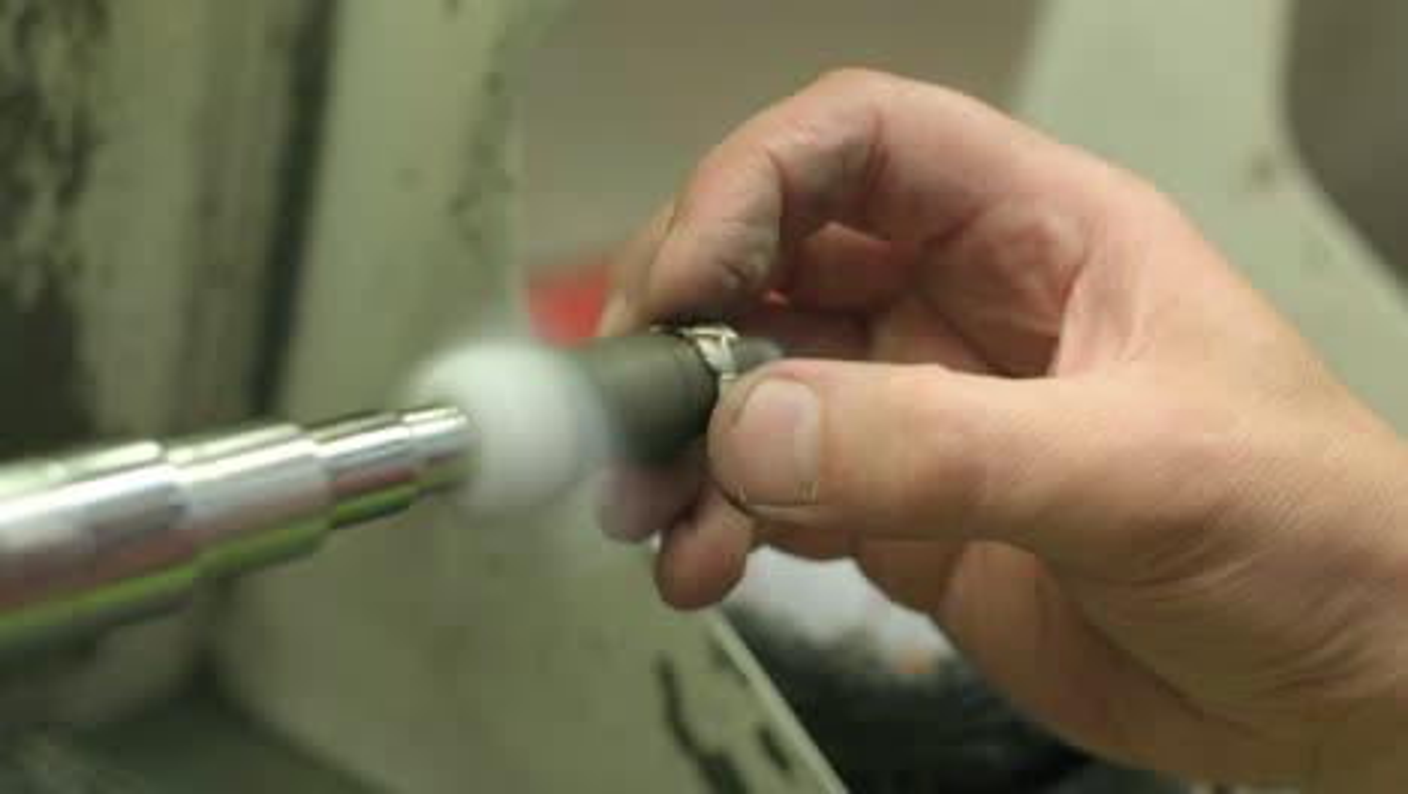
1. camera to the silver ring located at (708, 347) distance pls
Somewhere near 294 millimetres.
